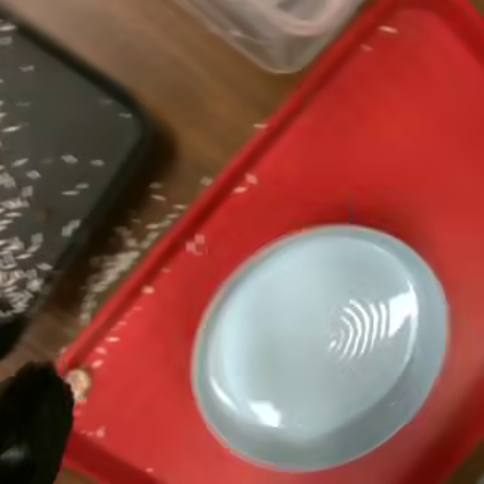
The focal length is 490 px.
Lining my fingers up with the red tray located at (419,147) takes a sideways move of 8.4 centimeters right.
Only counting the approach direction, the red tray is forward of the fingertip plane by 26.4 centimeters.
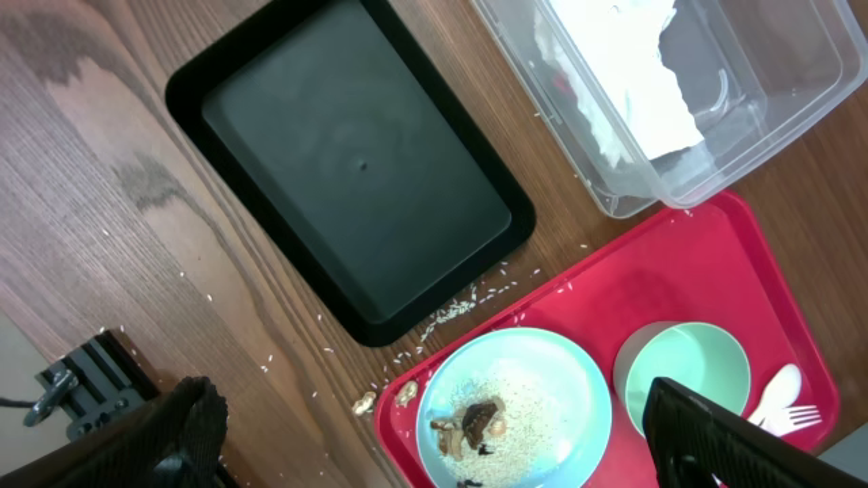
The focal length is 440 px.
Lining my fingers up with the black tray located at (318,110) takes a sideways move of 10.4 centimeters left.
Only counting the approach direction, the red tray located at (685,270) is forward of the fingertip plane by 30.8 centimeters.
